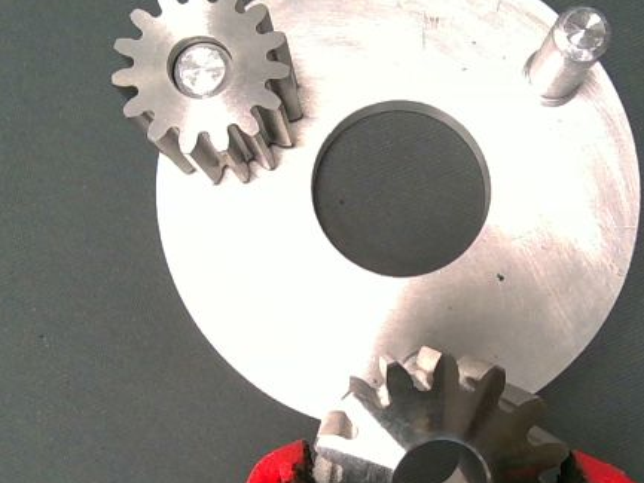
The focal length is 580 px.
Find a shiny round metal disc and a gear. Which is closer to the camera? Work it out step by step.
Shiny round metal disc: at (436, 39), depth ≈ 16.1 cm
Gear: at (208, 83), depth ≈ 13.3 cm
Depths: 13.3 < 16.1
Answer: gear
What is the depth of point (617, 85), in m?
0.17
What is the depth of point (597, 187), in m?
0.16
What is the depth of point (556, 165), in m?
0.16
